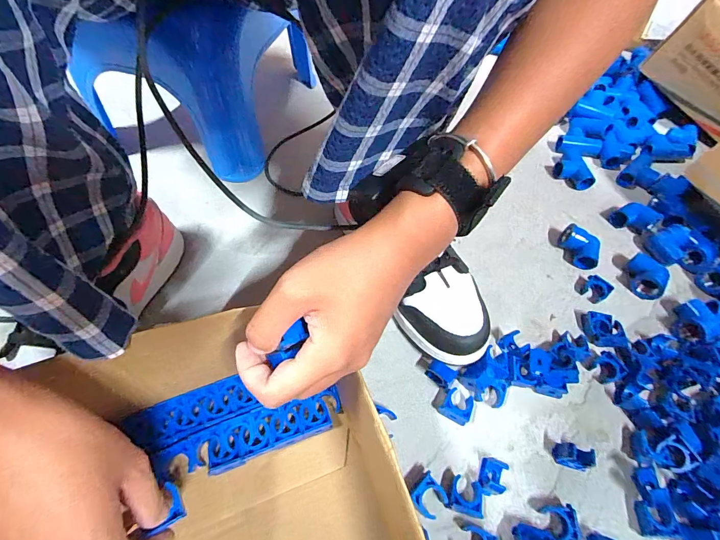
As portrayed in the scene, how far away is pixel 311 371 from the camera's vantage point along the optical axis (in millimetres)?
186

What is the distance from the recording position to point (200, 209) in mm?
453

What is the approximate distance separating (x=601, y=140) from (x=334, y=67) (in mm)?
530

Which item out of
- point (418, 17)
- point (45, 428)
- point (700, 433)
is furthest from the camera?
point (700, 433)

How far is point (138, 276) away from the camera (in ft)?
1.080

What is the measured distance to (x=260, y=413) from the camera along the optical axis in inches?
12.16

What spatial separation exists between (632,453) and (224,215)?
1.678 ft

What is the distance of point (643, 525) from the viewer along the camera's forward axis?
29.4 cm

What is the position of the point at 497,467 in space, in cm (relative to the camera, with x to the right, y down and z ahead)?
(12.1, 17.4, 30.7)

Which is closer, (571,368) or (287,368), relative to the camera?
(287,368)

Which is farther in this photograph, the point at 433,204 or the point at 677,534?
the point at 677,534

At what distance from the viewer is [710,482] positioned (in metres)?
0.300

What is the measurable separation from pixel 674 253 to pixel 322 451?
1.622 feet

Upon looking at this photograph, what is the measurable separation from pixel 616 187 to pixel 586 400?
0.349 m

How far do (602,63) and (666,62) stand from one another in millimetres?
639

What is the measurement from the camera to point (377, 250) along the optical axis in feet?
0.629

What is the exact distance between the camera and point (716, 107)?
56.1 centimetres

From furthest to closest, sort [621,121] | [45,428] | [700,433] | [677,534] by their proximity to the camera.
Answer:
[621,121], [700,433], [677,534], [45,428]

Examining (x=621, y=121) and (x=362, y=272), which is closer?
(x=362, y=272)

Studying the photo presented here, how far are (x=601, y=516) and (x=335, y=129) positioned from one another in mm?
381

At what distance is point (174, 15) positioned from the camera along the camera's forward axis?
0.359m

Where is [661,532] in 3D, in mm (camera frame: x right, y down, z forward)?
(247, 215, 287)

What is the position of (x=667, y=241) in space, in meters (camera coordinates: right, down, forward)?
(0.406, -0.038, 0.462)
